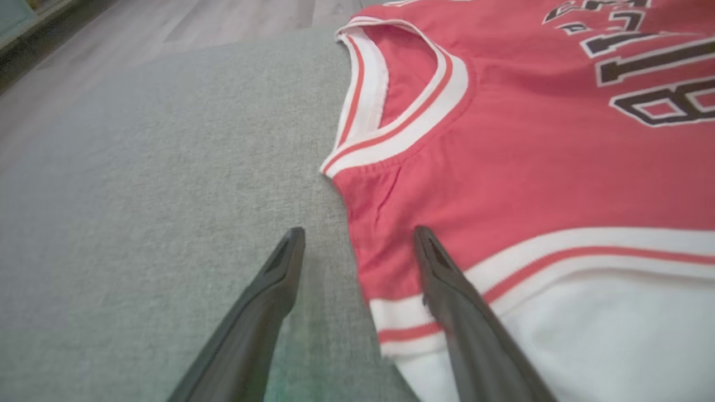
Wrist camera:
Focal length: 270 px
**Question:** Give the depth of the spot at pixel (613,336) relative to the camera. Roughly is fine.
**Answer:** 78 mm

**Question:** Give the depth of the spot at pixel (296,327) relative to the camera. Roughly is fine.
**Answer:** 92 mm

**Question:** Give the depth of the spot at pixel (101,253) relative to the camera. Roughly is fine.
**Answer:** 122 mm

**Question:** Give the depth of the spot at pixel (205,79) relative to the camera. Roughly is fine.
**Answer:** 214 mm

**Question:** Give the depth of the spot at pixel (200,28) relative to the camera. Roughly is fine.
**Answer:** 1258 mm

